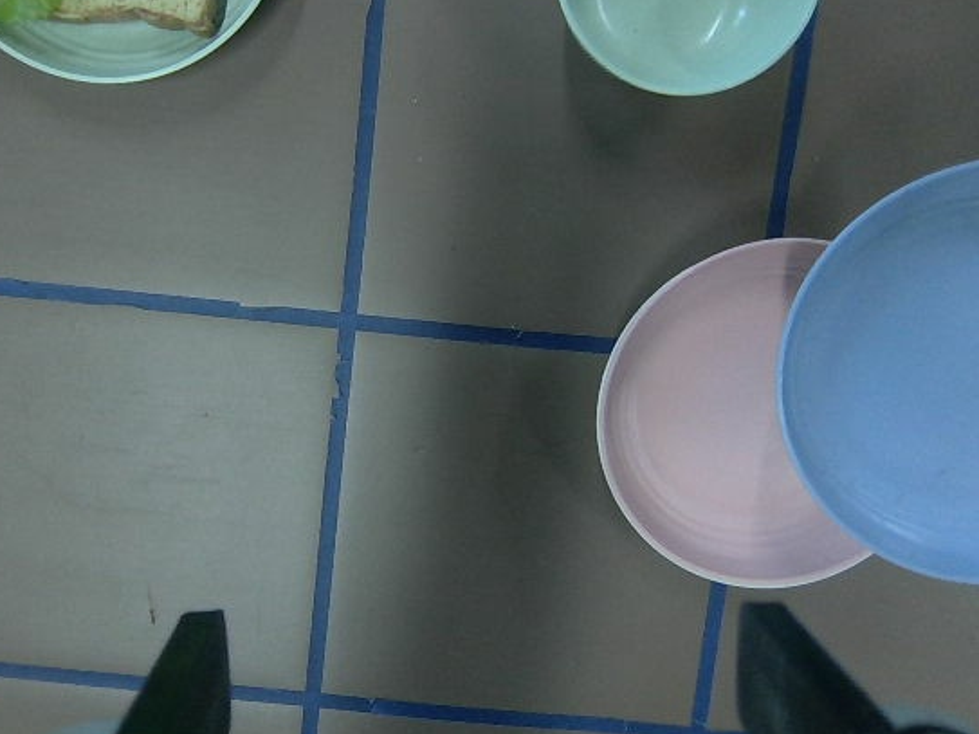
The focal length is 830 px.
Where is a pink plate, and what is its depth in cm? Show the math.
Position in the image: (702, 475)
Endpoints: (700, 264), (745, 585)
Apparent span = √((745 - 700)² + (585 - 264)²) = 324 px
True span ≈ 19.0 cm
Depth = focal length × true span / apparent span = 830 × 19.0 / 324 = 48.7 cm
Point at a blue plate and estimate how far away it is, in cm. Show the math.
Position in the image: (882, 350)
Endpoints: (880, 201), (880, 554)
Apparent span = 554 - 201 = 353 px
True span ≈ 19.0 cm
Depth = focal length × true span / apparent span = 830 × 19.0 / 353 = 44.7 cm
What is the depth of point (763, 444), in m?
0.500
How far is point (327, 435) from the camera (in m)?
0.504
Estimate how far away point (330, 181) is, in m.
0.485
